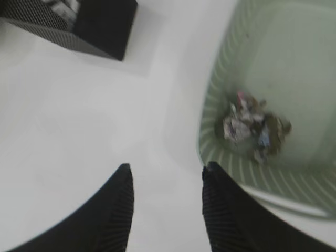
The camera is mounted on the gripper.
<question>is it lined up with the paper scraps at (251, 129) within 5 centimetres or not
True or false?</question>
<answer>false</answer>
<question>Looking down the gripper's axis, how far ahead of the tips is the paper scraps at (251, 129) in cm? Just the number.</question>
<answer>13.2</answer>
